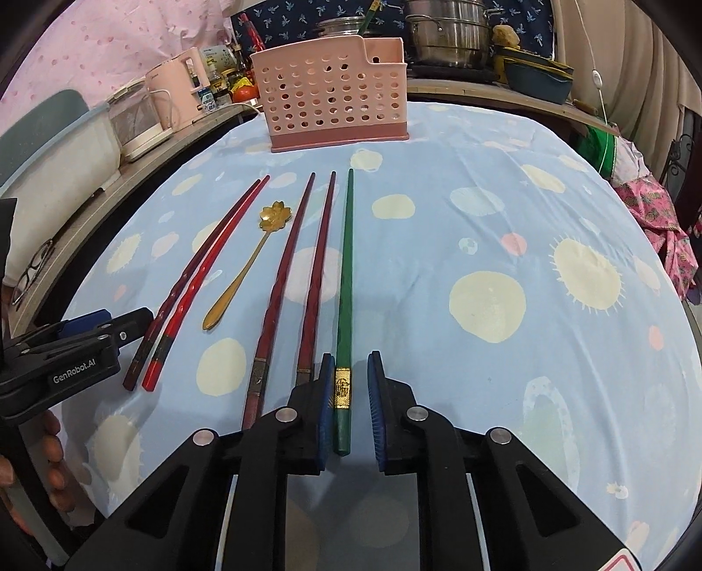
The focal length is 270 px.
Checking: how far is pixel (225, 334) from my camera right now? -> 148 mm
What is the direct line distance between pixel (225, 334) and pixel (263, 84)? -> 301 mm
How far from the camera would you say pixel (263, 84) is? -> 247 mm
